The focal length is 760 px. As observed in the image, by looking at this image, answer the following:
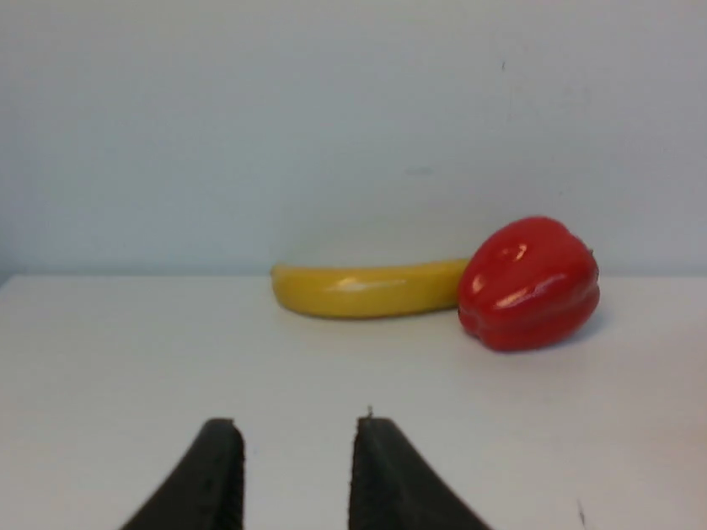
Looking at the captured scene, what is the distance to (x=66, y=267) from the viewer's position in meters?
0.621

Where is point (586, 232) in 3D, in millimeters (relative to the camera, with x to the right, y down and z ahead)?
(175, -24, 596)

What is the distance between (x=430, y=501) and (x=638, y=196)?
53.6 centimetres

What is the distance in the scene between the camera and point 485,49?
53.6 centimetres

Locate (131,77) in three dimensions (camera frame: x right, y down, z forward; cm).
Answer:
(-16.2, -13.8, 54.8)

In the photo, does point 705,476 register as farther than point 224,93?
No

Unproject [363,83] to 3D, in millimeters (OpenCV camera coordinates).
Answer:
(7, -129, 548)

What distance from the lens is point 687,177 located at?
0.573 metres

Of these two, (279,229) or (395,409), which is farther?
(279,229)

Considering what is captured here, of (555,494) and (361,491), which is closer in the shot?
(361,491)

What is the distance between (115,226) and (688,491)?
0.439 meters

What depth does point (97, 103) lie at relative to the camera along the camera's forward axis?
55.8 cm

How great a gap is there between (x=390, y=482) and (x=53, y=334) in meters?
0.489

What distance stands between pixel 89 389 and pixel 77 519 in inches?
4.60

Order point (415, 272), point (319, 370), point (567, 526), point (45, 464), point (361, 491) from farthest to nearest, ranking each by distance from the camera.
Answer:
point (415, 272) → point (319, 370) → point (45, 464) → point (567, 526) → point (361, 491)

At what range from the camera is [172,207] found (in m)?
0.595

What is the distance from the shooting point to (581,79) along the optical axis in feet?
1.785

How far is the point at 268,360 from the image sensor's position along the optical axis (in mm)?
496

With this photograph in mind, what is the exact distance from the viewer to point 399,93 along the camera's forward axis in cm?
55.1

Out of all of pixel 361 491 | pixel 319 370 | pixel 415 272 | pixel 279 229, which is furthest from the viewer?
pixel 279 229

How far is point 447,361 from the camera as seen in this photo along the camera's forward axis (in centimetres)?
49.4

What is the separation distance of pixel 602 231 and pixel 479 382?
7.54 inches

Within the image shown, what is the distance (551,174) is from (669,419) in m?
0.205
